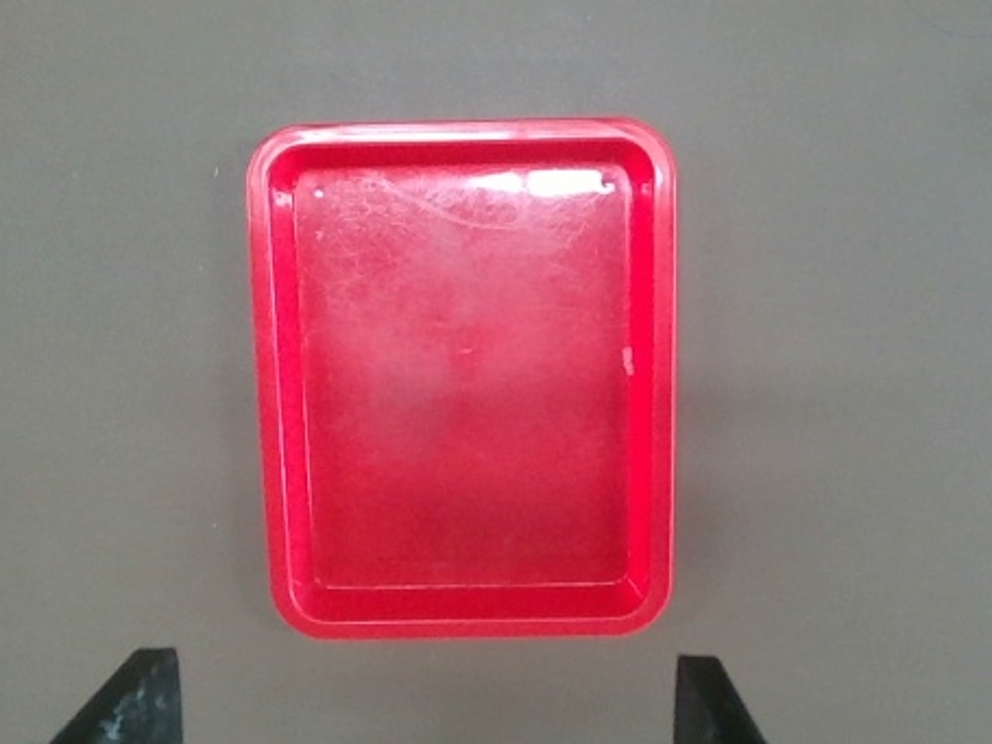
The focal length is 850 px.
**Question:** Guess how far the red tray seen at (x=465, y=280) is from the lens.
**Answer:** About 55.7 centimetres

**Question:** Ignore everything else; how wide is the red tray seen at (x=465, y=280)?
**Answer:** About 26.6 centimetres

